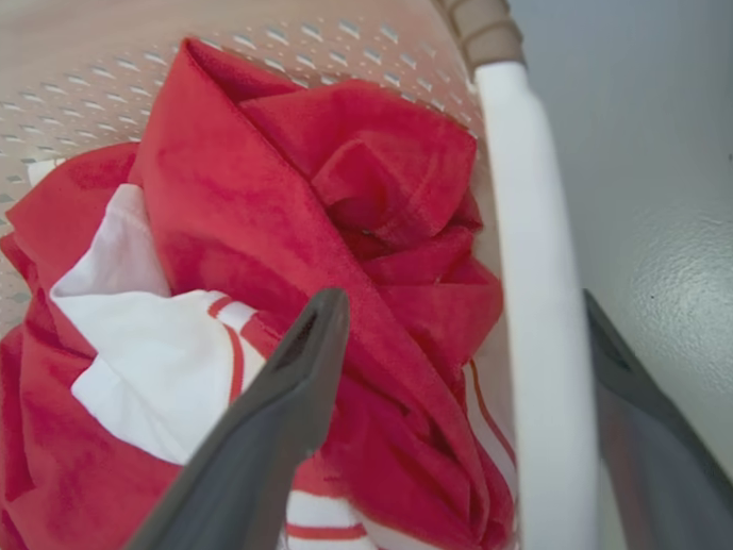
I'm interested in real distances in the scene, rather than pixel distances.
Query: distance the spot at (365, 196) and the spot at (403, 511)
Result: 98 millimeters.
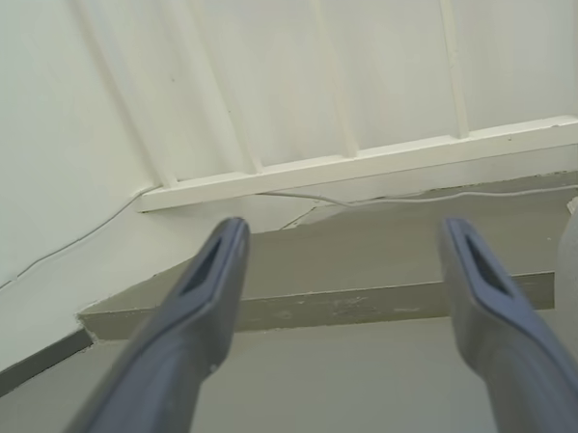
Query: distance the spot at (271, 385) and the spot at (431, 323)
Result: 279 millimeters.
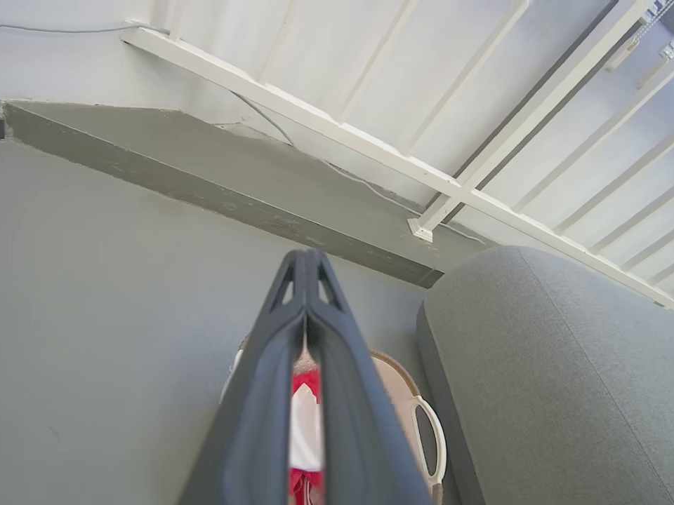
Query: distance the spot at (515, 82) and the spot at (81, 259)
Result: 1090 millimeters.
